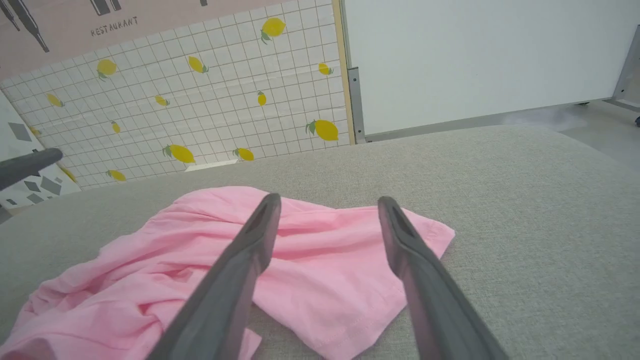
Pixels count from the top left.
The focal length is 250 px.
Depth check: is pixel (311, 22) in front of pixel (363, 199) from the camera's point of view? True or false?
false
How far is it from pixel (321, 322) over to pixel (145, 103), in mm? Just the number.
1034
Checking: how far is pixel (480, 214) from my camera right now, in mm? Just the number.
236
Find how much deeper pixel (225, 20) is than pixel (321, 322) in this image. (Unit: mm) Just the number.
582
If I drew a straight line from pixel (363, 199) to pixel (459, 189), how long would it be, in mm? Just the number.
106
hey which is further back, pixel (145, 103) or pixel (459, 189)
pixel (145, 103)
